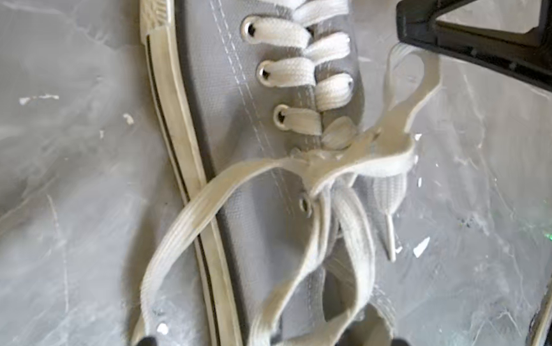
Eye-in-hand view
| 3D dist the spot at pixel (324, 296) to the spot at pixel (74, 210) | 0.098m. |
| 3D dist the spot at pixel (537, 75) to the spot at pixel (320, 230) | 0.109m. |
| 3D dist the spot at pixel (157, 117) to the spot at pixel (494, 325) | 0.274m. |
| viewer distance to the spot at pixel (320, 230) | 0.145m. |
| the spot at pixel (104, 316) depth from viewpoint | 0.160m. |
